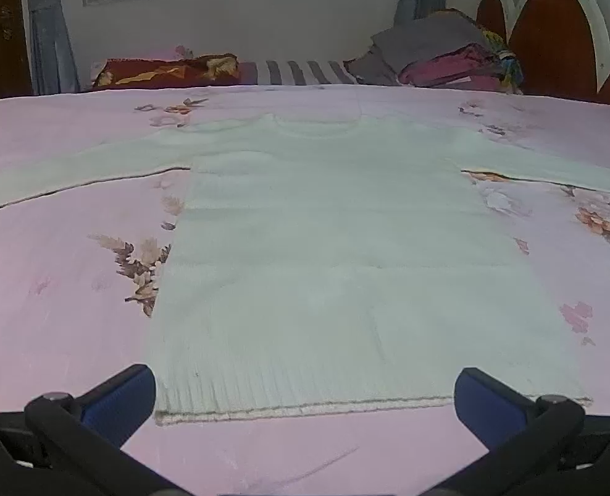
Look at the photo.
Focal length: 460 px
**How far off is the pink bedsheet at 9,286 from the surface at 473,213, in m? Roughly is fine.**
0.5 m

**How far is the surface at 534,68 located from the headboard at 565,45, in m? Roughly is fine.**
0.2 m

**What is the distance between the pale cream knit sweater at 343,249 and the surface at 23,403, measured point to point, in m? Roughly is fine.**
0.3 m

**How far back from the lens is the pink bedsheet at 9,286, in m? Roughly is fine.**
0.4 m

**Who's farther from the camera here, the pale cream knit sweater at 343,249 or the dark red pillow at 167,69?**
the dark red pillow

**Which is closer: the surface at 23,403, the headboard at 565,45?**
the surface at 23,403

**State how much farther from the camera the surface at 244,51 is than the surface at 534,68. Give it in m. Roughly is fine.**
0.5 m

